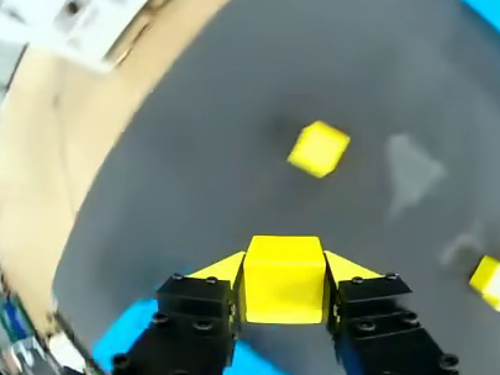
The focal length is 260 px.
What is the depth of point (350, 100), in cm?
22.3
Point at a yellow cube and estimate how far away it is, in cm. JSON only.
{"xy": [319, 148], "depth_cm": 19.4}
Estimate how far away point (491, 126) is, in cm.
19.5
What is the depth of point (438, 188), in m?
0.204
